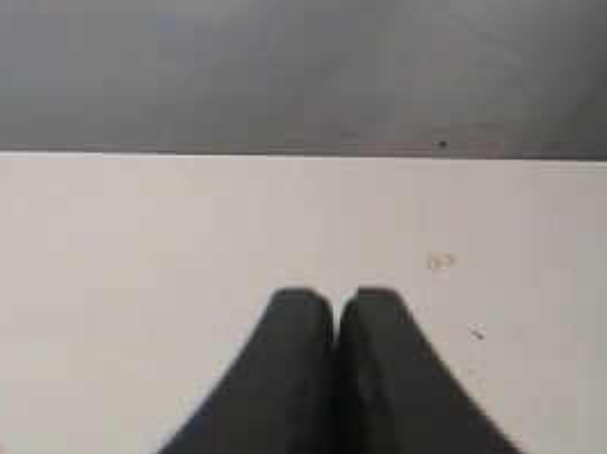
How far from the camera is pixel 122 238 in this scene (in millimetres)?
626

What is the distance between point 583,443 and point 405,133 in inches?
21.88

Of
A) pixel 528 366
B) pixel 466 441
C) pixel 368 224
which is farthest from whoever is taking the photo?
pixel 368 224

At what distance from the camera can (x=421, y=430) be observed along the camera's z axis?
8.7 cm

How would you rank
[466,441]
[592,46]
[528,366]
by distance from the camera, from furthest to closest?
[592,46], [528,366], [466,441]

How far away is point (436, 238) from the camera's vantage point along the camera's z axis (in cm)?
62.5

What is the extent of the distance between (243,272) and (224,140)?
17.01 inches

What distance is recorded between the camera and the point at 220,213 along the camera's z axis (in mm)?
650

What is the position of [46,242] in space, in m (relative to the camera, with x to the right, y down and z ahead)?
(-0.140, 0.008, 0.620)

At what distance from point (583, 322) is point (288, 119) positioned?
0.49m

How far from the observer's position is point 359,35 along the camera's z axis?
0.96 metres

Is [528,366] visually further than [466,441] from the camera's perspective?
Yes

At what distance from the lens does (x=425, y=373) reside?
0.321 ft

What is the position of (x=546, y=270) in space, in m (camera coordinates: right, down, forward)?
(0.127, 0.022, 0.593)

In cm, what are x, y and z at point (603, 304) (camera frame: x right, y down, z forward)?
(14.9, 3.8, 56.4)

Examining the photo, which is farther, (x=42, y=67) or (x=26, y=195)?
(x=42, y=67)

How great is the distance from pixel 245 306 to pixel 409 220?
0.421 feet

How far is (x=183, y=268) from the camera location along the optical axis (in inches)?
23.47

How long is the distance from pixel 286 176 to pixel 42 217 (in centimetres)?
14.8

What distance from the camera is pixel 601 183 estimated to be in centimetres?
68.4

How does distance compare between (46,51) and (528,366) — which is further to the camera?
(46,51)

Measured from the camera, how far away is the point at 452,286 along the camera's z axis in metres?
0.58

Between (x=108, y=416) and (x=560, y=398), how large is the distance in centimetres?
19.4
